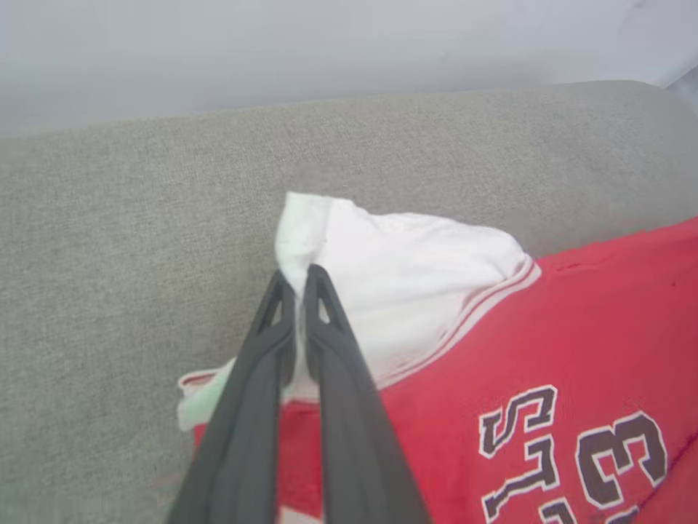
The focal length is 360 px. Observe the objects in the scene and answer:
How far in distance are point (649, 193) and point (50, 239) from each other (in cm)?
53.0

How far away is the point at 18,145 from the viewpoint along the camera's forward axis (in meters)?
0.210

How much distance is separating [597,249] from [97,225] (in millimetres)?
364

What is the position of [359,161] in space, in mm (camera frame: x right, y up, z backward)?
(8, 81, -285)

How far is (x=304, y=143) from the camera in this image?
278 millimetres

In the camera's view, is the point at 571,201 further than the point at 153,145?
Yes

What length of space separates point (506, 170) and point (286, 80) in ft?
0.935

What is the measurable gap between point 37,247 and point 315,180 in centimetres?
18.0

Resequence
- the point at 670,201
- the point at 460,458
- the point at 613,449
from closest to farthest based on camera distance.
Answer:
the point at 460,458
the point at 613,449
the point at 670,201

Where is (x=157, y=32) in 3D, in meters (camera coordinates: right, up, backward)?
(-0.191, 0.230, -0.329)

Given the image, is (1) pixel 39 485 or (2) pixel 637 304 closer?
(1) pixel 39 485

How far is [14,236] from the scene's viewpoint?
0.185 meters

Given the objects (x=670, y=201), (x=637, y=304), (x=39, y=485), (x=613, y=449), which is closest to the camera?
(x=39, y=485)

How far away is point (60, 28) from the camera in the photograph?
29.3 cm

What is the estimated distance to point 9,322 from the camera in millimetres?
168

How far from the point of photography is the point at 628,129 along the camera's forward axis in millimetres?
440

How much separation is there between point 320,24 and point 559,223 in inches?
12.56

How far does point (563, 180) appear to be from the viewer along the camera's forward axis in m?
0.350

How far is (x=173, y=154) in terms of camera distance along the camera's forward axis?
9.46 inches

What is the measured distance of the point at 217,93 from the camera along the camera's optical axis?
418mm

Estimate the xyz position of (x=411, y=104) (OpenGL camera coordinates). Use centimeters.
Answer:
(5.9, 15.1, -34.0)

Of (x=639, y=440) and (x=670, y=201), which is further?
(x=670, y=201)

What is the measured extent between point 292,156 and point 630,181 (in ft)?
1.170
